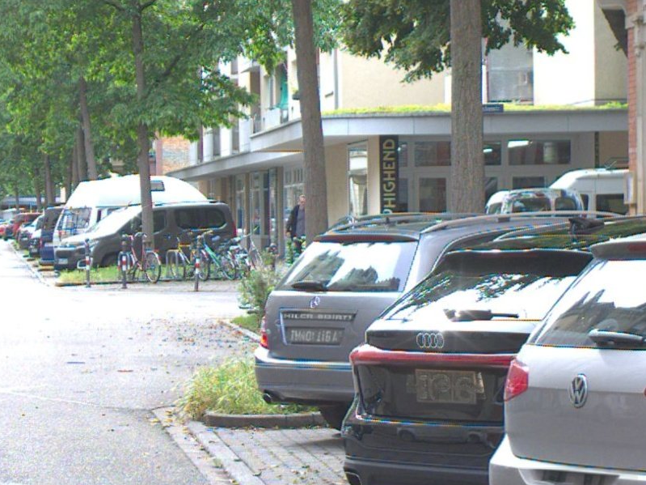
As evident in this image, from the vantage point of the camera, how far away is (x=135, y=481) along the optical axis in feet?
52.4

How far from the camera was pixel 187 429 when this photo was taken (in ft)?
64.1

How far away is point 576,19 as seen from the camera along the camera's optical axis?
51599mm

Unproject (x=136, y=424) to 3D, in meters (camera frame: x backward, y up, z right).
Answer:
(-19.86, -1.30, -1.34)

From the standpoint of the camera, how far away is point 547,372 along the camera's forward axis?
9687 mm

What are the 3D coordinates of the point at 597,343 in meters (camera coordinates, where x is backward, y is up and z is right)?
(-9.58, -0.35, 0.94)

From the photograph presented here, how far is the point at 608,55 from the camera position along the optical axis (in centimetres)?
5795

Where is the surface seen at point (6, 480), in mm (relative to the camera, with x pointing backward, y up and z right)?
(-16042, -1374, -1840)

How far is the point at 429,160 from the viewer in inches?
2323

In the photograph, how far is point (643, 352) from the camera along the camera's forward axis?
933cm

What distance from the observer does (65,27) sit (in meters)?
60.1

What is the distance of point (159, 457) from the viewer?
17179mm
